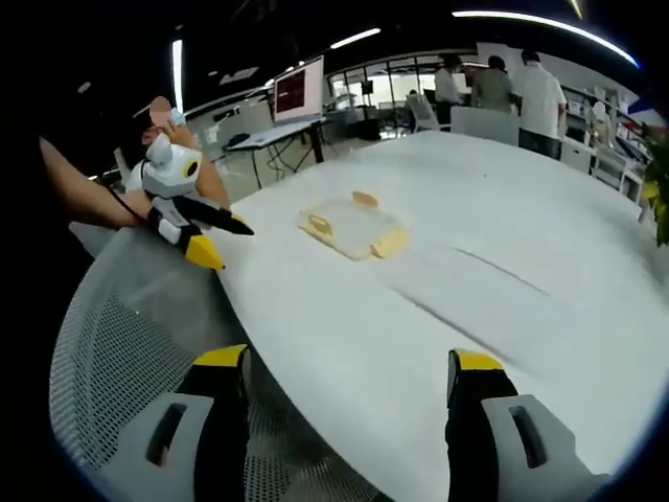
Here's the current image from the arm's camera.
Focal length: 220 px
Prompt: Check whether the distance from the camera to the monitor @ 298,92 is below 100 centimetres. True or false?
Response: True

Prompt: From the camera's point of view, is the container @ 350,228 more than 23 centimetres away? True or false?
Response: True

Prompt: I need to know if the point at 466,203 is closer than 30 centimetres to the camera. True or false?
Response: False

Prompt: For this image, determine the depth of the point at 425,344. Give it in centimeters.
Response: Seen from the camera, the point at 425,344 lies at a depth of 18.1 centimetres.

Prompt: Measure the container @ 350,228 to the point at 316,391, straight line. Give it in centimeters.
Response: The vector from the container @ 350,228 to the point at 316,391 has a length of 24.9 centimetres.

Prompt: Between the point at 347,251 and the point at 504,295, which is further from where the shot was taken?
Response: Of the point at 504,295 and the point at 347,251, the one sitting further away is the point at 347,251.

